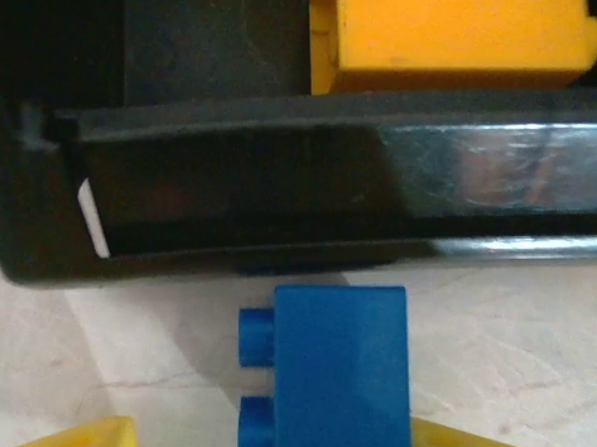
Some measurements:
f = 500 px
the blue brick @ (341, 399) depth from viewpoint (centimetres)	7
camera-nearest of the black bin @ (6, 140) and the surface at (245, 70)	black bin @ (6, 140)
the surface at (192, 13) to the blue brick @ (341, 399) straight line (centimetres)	9
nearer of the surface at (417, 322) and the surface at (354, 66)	surface at (354, 66)
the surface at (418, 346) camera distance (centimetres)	10
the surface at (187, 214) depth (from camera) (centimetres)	7
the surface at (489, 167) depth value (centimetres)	7
